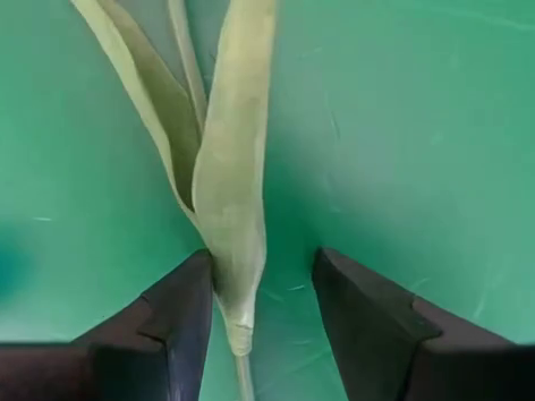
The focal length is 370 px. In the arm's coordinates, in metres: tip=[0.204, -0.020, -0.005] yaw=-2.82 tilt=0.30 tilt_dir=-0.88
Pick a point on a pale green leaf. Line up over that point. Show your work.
Pale green leaf: pixel (230, 272)
Where the gripper would land: (265, 264)
Error right in the picture ≈ -0.009 m
Error up in the picture ≈ -0.001 m
Picture right, in the arm's axes = (cos(yaw), sin(yaw)) = (cos(-2.82), sin(-2.82)) = (-0.949, -0.316)
Picture up, in the arm's axes = (-sin(yaw), cos(yaw)) = (0.316, -0.949)
Move = error right × picture right + error up × picture up = -0.009 × (-0.949, -0.316) + (-0.001) × (0.316, -0.949) = (0.008, 0.004) m
Target = tip + move = (0.204, -0.020) + (0.008, 0.004) = (0.212, -0.016) m
Length of the move = √(0.008² + 0.004²) = 0.009 m
Already lined up (within 0.02 m)? 0.009 < 0.02, so yes
